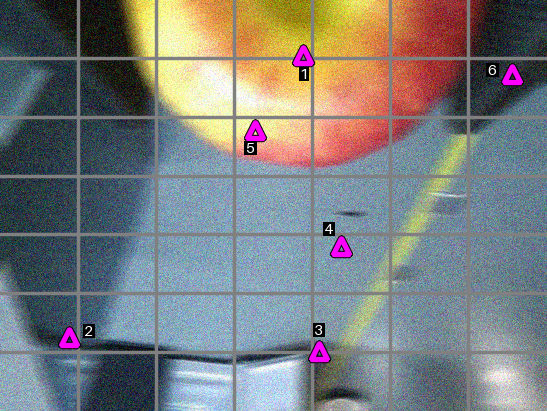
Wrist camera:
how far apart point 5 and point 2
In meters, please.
1.05 m.
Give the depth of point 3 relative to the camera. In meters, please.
2.66 m.
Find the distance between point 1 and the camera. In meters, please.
0.09 m.
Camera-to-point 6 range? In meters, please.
0.09 m.
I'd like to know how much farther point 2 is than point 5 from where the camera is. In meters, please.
0.93 m.
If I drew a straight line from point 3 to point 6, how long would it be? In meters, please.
2.69 m.
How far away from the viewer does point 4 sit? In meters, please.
2.04 m.
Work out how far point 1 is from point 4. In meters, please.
1.98 m.
